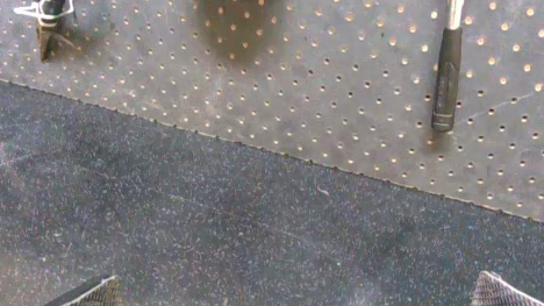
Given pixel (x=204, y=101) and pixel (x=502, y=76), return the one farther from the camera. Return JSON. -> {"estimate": "pixel (x=204, y=101)"}
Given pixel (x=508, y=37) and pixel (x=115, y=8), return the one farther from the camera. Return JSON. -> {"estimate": "pixel (x=115, y=8)"}
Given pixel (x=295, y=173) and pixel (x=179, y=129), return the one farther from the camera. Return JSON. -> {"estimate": "pixel (x=179, y=129)"}
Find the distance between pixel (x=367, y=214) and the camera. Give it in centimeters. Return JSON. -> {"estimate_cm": 32}
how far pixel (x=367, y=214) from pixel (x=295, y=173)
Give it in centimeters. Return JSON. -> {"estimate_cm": 8}
